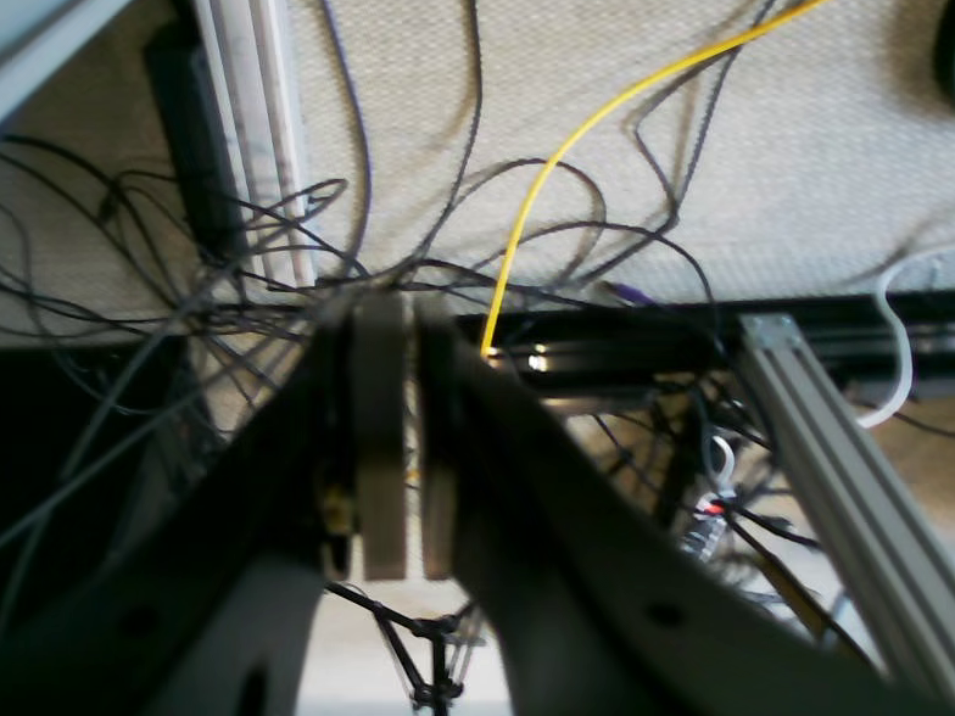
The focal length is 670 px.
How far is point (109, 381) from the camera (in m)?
0.733
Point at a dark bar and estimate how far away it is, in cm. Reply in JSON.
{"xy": [841, 328], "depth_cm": 73.0}
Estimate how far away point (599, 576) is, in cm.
6.2
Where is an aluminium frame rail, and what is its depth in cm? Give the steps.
Location: (853, 510)
Opposite edges: (853, 599), (937, 543)
Size in the image = sqrt((937 - 853)^2 + (599 - 543)^2) = 101 px
Real size: about 8.4 cm
Distance = focal length * real size / size in the image = 670 * 8.4 / 101 = 55.7 cm
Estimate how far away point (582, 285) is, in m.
0.732
